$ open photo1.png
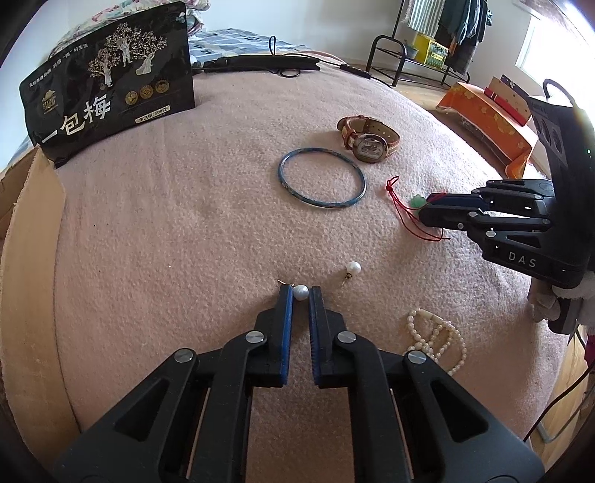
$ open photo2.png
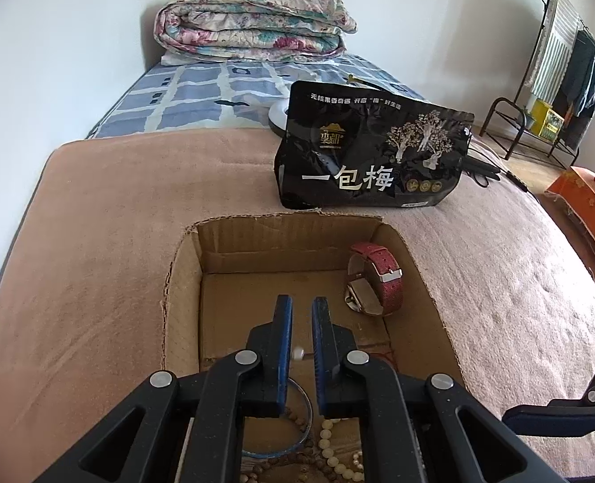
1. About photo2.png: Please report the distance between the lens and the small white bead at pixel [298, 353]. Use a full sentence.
The camera is separated from the small white bead at pixel [298, 353] by 19.8 centimeters.
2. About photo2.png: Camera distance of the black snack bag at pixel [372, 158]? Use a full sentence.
Along the camera's viewing axis, the black snack bag at pixel [372, 158] is 28.5 centimeters out.
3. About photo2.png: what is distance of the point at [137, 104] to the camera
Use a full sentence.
The distance from the camera to the point at [137, 104] is 51.9 centimeters.
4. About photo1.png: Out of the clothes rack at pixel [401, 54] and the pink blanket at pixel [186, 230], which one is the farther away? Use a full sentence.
Comparing the pink blanket at pixel [186, 230] and the clothes rack at pixel [401, 54], the more distant object is the clothes rack.
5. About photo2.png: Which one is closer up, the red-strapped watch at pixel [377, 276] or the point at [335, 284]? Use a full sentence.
Between the red-strapped watch at pixel [377, 276] and the point at [335, 284], the one that comes first in depth is the red-strapped watch at pixel [377, 276].
